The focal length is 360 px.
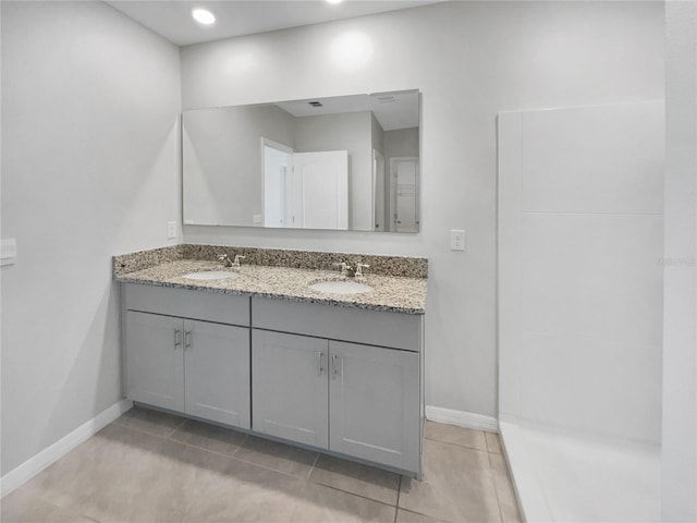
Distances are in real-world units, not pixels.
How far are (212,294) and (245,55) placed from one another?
1614 millimetres

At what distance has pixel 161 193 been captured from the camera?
2.39 m

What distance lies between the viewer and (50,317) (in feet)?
5.72

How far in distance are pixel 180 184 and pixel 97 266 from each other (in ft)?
2.73

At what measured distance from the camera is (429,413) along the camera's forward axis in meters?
2.14

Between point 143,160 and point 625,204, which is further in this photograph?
point 143,160

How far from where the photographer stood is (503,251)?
193 cm

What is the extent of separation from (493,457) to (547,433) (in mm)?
358

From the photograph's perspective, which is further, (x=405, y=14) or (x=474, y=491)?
(x=405, y=14)

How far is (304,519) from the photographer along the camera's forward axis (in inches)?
57.2

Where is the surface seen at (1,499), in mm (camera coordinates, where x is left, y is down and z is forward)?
(1499, 1028, 1536)

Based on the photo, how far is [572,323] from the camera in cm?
186

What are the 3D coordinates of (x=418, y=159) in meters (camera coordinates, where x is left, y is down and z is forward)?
(-0.41, -0.59, 2.05)

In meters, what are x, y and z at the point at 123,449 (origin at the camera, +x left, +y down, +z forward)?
(1.17, 0.98, 1.86)

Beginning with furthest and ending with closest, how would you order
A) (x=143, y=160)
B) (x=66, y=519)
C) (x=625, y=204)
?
(x=143, y=160) > (x=625, y=204) > (x=66, y=519)

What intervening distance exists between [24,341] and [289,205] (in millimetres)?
1484

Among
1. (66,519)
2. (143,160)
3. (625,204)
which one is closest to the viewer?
(66,519)

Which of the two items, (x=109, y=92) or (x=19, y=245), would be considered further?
(x=109, y=92)

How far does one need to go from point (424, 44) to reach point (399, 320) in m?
1.56

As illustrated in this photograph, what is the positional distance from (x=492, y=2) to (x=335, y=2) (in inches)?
33.1

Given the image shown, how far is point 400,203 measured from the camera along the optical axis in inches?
82.6

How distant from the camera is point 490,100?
1917 mm

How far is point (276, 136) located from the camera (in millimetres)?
2301
